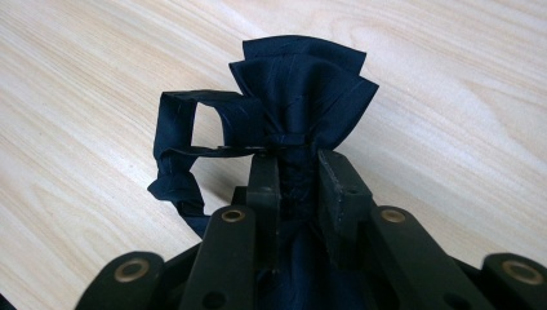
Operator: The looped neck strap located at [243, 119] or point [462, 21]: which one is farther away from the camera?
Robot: Farther: point [462, 21]
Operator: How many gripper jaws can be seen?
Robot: Two jaws.
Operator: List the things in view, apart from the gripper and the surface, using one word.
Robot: Pouch
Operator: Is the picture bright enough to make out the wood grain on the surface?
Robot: Yes, the light is good enough to see the grain clearly.
